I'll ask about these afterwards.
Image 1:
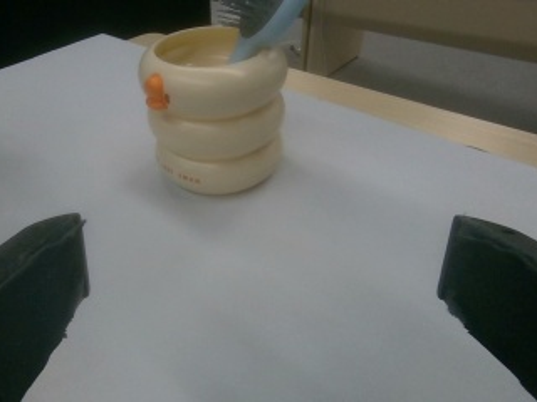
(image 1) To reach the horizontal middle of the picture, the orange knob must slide right.
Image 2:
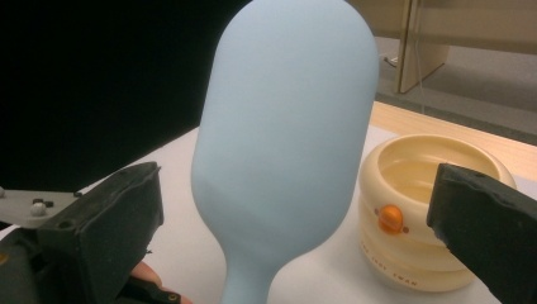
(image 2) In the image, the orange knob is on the right.
